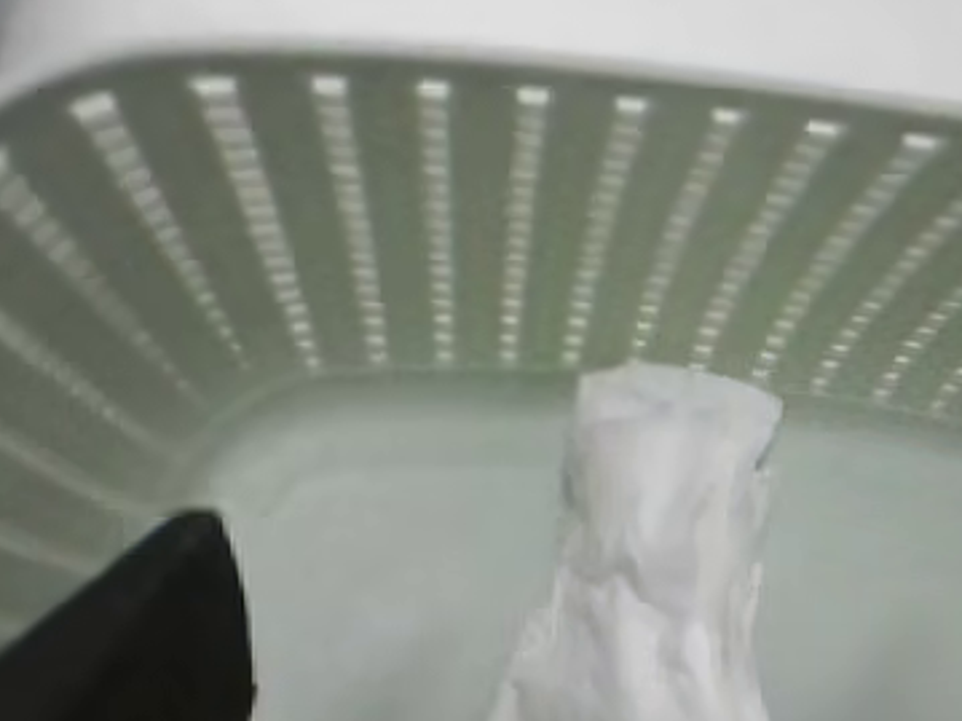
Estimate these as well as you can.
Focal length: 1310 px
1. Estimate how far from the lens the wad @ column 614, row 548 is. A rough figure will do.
20 cm
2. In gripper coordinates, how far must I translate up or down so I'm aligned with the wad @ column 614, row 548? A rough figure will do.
Down by 4 cm
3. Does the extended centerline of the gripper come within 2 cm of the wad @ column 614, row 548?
No
